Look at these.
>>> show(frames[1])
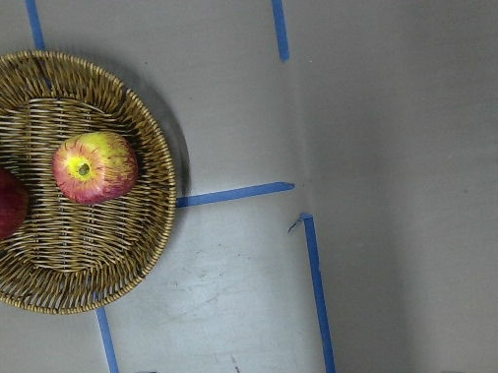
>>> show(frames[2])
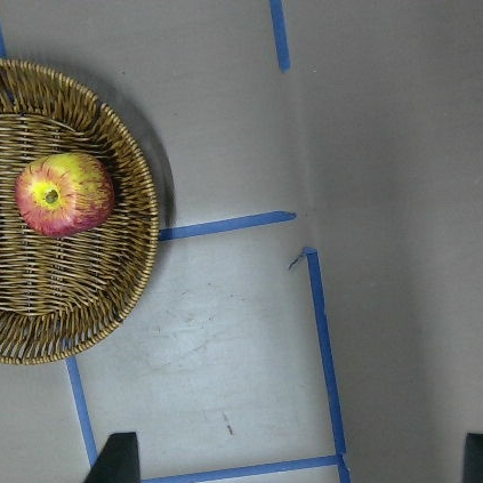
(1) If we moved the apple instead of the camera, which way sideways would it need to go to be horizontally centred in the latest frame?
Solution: right
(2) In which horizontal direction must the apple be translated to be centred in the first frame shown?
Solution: right
